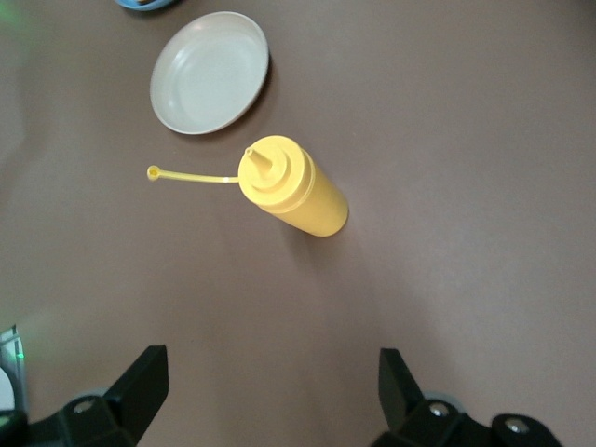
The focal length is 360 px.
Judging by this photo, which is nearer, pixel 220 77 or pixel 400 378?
pixel 400 378

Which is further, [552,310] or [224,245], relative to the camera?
[224,245]

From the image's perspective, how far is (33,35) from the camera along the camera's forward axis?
73.4 cm

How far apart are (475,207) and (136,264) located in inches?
18.03

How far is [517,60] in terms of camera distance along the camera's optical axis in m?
0.409

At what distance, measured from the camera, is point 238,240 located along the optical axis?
47.7 cm

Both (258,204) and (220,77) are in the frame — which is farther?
(220,77)

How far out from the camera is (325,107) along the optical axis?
478mm

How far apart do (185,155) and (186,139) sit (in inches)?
1.07

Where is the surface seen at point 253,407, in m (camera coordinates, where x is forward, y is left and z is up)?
(0.425, 0.055, -0.217)

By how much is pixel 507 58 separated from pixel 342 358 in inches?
15.54

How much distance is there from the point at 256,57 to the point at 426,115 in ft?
0.840

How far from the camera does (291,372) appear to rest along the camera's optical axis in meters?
0.419

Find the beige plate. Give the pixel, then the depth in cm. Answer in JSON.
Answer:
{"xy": [210, 74], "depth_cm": 54.6}

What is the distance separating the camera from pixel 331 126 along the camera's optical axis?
0.469m

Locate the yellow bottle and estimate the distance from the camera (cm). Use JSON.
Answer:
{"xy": [291, 185], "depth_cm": 28.9}

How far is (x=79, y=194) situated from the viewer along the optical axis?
23.43 inches

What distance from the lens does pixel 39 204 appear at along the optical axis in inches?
24.52

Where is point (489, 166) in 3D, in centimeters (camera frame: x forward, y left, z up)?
(39.6, -20.9, 6.5)
